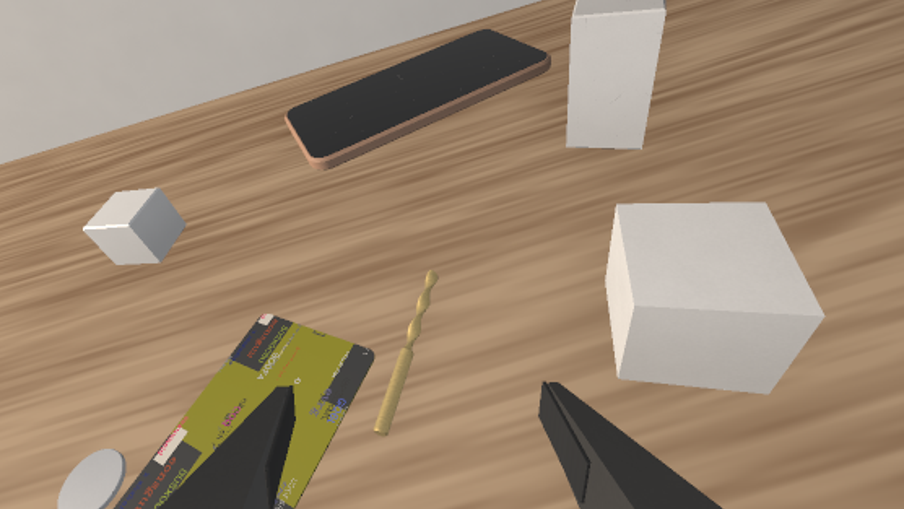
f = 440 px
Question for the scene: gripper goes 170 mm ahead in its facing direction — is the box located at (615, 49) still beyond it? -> No.
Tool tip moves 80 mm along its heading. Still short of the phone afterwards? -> Yes.
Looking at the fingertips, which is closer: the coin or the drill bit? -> The drill bit.
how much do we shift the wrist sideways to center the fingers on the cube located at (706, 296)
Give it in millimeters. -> Right by 66 mm.
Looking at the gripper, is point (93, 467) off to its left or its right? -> Left.
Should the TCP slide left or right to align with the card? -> Left.
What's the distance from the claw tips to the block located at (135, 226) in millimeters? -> ~157 mm.
